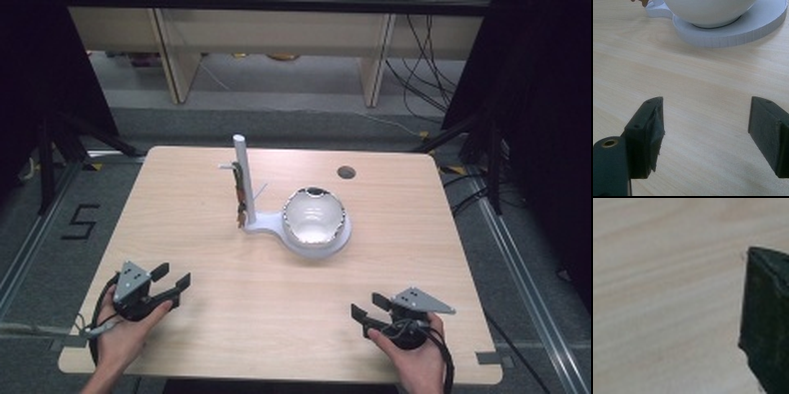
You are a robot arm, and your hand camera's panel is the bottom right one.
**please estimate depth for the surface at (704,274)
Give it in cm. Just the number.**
19.7

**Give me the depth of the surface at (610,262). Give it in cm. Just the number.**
19.0

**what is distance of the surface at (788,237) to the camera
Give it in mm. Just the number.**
227

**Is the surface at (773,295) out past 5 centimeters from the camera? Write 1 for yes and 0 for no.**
1

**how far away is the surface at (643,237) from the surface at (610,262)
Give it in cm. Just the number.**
2.4

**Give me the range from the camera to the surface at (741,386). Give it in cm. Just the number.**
16.3

